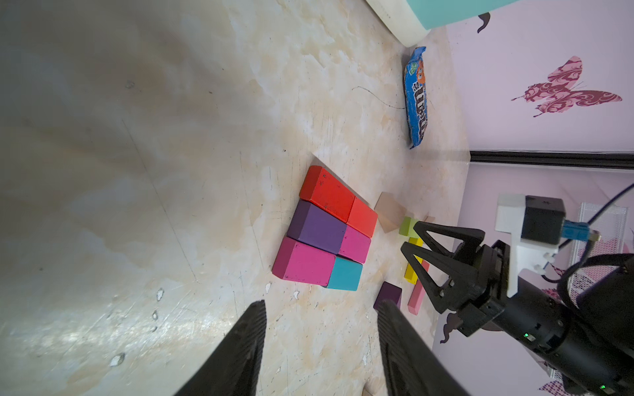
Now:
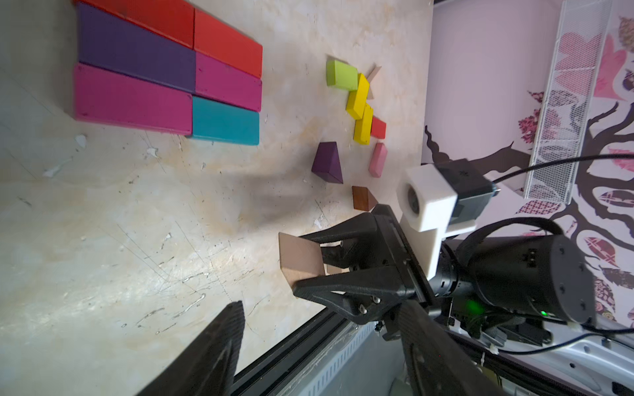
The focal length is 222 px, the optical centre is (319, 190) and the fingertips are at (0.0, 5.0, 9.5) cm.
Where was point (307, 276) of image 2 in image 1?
out of view
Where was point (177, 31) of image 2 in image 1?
[343, 213]
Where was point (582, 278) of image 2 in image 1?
out of view
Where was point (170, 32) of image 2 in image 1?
[339, 214]
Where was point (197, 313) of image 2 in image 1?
out of view
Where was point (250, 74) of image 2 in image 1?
[367, 236]
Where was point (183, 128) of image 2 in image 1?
[324, 281]
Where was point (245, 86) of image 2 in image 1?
[362, 245]
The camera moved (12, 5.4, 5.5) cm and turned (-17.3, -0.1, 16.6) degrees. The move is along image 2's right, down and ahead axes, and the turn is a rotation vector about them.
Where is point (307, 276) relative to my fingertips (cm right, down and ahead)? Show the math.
In image 1: out of view, so can't triangulate
Depth ≈ 16.6 cm
Right of the camera ≈ -0.9 cm
Down from the camera ≈ 6.1 cm
Offset = (right, down, depth) - fingertips = (-0.9, 6.1, 16.6) - (0.0, 5.0, 9.5) = (-0.9, 1.1, 7.1) cm
If I closed now, would that point be between the fingertips? no
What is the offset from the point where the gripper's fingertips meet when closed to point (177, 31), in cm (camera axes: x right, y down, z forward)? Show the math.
In image 1: (343, 213)
Lens distortion: small
Without the rotation = (343, 213) rotated by (17.3, 0.1, -16.6) degrees = (340, 138)
Parallax in x = 340 - 177 = 163 px
Pixels from centre = 340 - 319 = 21 px
Depth = (focal length × move right - pixels from centre × move ahead) / parallax = (222 × 12 - 21 × 5.5) / 163 = (2664 - 115.5) / 163 = 2548.5 / 163 = 15.6 cm
Right of the camera ≈ -10.0 cm
Down from the camera ≈ -10.4 cm
Offset = (right, down, depth) - fingertips = (-10.0, -10.4, 15.6) - (0.0, 5.0, 9.5) = (-10.0, -15.4, 6.1) cm
If I closed now, would that point be between the fingertips? no
